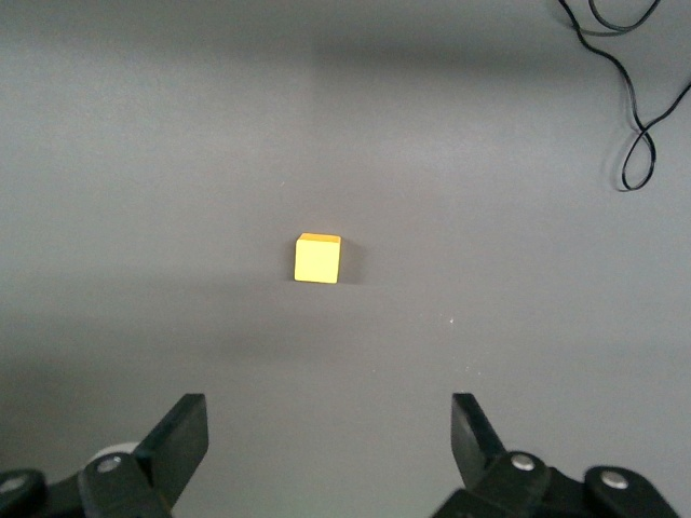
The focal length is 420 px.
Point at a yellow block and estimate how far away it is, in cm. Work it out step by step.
Location: (317, 250)
Edge pixels: (296, 256), (338, 259)
Apparent size = sqrt((338 - 296)^2 + (259 - 256)^2) = 42 px
Real size: about 5.0 cm
Depth = focal length * real size / apparent size = 420 * 5.0 / 42 = 50.0 cm
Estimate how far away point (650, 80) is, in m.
0.503
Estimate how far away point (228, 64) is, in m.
0.499
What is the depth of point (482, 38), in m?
0.494
